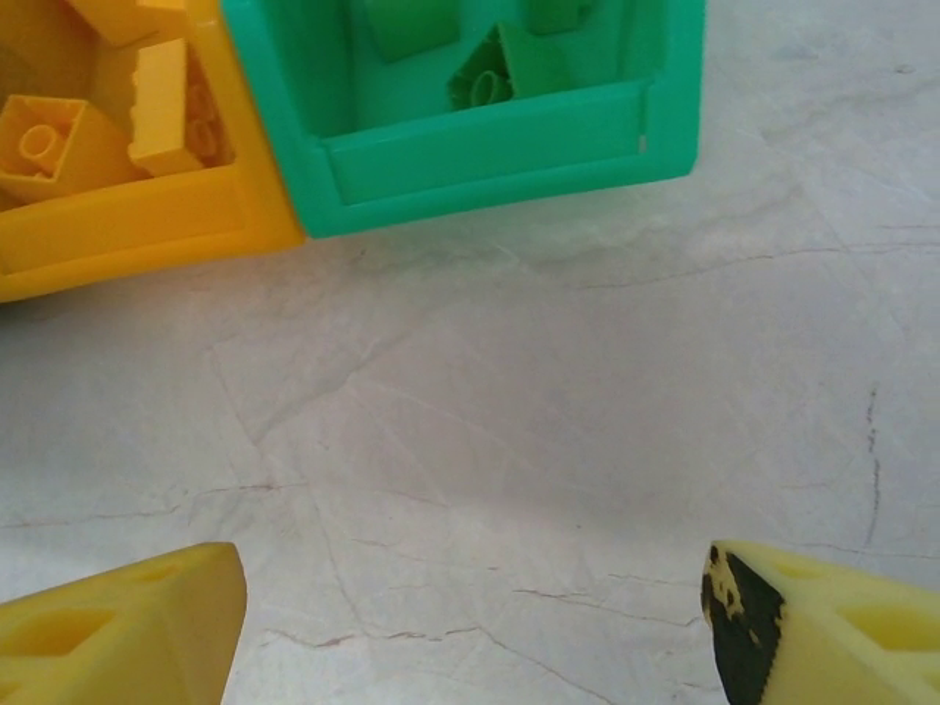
Measured along the approach axis, the fingertips are short of the orange bin at [138, 168] by 0.153 m.
The side offset from the fingertips to the orange bin at [138, 168] works out to 0.123 m left.
In the camera picture, the jaws need to travel toward the orange bin at [138, 168] by going up.
